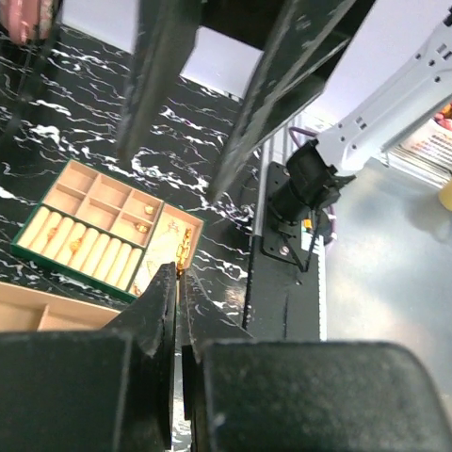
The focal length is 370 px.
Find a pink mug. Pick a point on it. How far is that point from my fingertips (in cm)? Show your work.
Where the fingertips would meet: at (180, 277), depth ≈ 14.9 cm
Pink mug: at (19, 14), depth ≈ 54.5 cm
Ahead = object depth - fingertip depth = 54.5 - 14.9 = 39.6 cm
Right of the fingertips ≈ -24.7 cm
Down from the fingertips ≈ -34.2 cm
Straight-line distance = √(ahead² + right² + down²) = √(39.6² + (-24.7)² + (-34.2)²) = 57.9 cm
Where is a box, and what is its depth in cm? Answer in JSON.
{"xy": [96, 230], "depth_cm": 47.8}
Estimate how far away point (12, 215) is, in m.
0.469
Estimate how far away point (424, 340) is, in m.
0.605
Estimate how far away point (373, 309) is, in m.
0.599
